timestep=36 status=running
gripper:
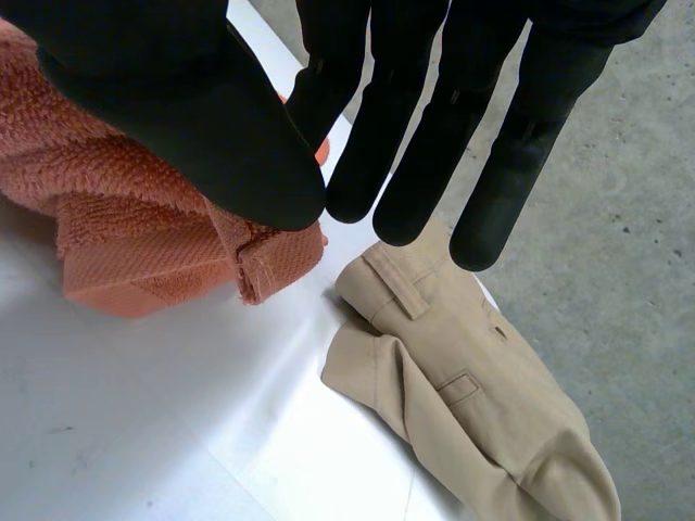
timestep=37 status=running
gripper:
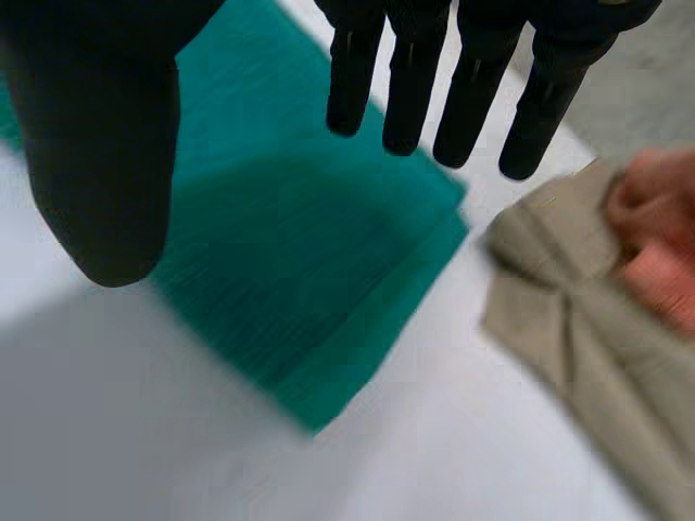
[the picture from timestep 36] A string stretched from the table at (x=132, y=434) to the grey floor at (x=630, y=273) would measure 67.5 centimeters.
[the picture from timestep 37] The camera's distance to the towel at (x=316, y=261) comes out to 19.3 centimeters.
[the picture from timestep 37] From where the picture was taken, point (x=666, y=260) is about 18.3 centimeters away.
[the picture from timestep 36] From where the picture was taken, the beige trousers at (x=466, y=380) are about 25.1 centimeters away.
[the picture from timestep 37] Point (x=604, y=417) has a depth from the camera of 21.1 centimeters.
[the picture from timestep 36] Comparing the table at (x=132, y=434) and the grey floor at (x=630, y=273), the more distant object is the grey floor.
